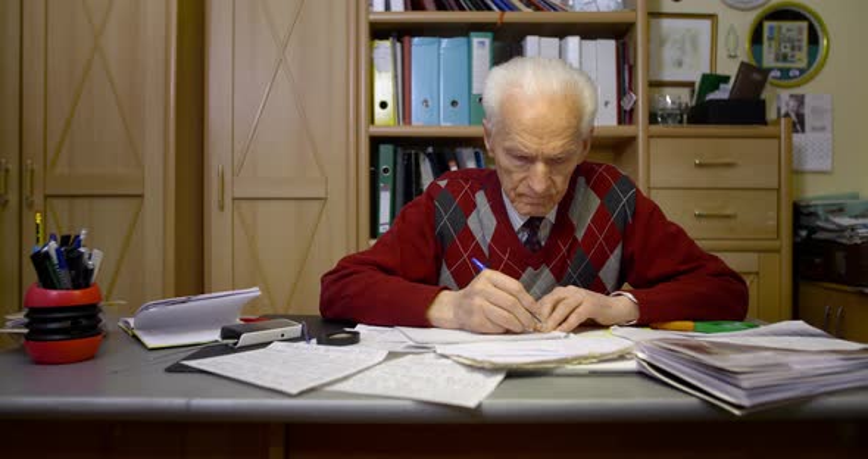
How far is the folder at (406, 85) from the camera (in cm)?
213.3
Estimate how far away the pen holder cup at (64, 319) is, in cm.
69.8
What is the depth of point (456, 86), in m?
2.119
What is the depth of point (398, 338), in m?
0.831
